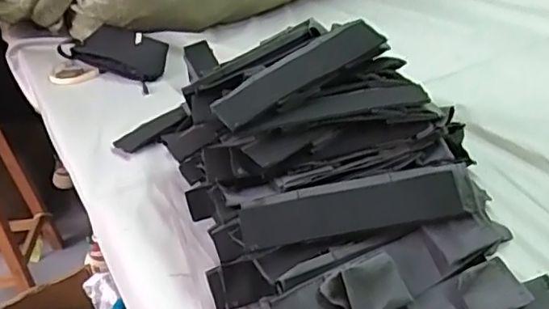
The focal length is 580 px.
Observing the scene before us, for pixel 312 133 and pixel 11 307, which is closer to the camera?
pixel 312 133

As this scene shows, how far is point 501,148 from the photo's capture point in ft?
2.369

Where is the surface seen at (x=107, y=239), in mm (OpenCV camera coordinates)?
(-188, 95, 659)

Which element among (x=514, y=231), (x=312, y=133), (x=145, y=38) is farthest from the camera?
(x=145, y=38)

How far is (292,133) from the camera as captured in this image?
1.782 ft

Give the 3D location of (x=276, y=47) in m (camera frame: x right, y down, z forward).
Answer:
(0.002, -0.127, 0.695)

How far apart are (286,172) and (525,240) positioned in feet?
0.852

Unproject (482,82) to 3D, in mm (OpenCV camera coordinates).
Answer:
(315, -109, 883)

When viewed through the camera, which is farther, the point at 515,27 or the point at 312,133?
the point at 515,27

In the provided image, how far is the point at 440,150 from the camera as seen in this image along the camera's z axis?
21.82 inches

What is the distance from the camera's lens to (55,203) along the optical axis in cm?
187.4

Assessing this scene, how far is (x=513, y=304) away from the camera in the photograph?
45.5 centimetres

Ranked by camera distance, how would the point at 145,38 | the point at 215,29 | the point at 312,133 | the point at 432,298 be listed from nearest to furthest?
the point at 432,298
the point at 312,133
the point at 145,38
the point at 215,29

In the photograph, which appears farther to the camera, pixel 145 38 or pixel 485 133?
pixel 145 38

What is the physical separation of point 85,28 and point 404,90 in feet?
2.473

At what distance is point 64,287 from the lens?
1.273 m

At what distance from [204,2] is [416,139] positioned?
678 millimetres

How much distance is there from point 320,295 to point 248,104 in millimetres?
199

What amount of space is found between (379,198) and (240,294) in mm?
149

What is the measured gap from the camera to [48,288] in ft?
4.156

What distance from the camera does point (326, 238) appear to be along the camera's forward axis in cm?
49.7

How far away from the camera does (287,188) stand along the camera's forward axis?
1.726 feet

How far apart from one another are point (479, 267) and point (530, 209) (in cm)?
20.9
